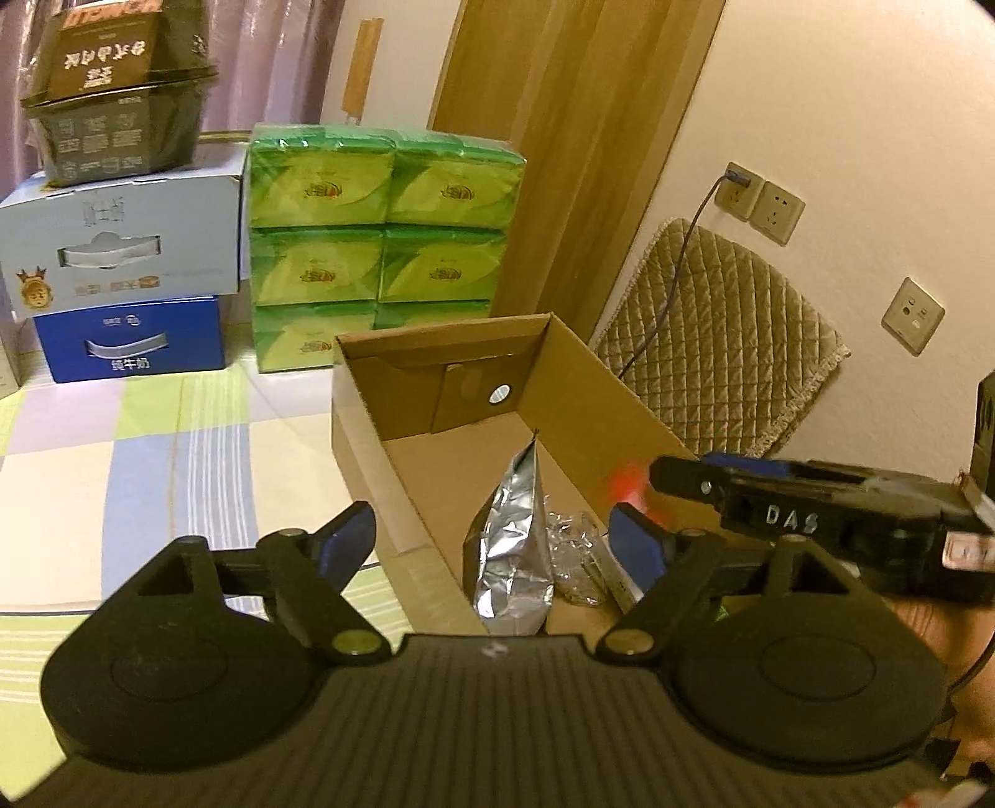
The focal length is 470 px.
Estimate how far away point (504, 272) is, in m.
0.82
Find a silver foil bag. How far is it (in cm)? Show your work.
Position in the image: (505, 550)
Opposite edges: (465, 543), (546, 535)
Size in pixels = sqrt((546 - 465)**2 + (543 - 535)**2) = 81 px
Physical size ~ 5.2 cm
Depth = focal length * physical size / size in pixels = 470 * 5.2 / 81 = 30.2 cm
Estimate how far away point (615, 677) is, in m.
0.05
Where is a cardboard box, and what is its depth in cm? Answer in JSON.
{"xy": [160, 237], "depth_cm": 32.4}
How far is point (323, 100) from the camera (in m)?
1.07
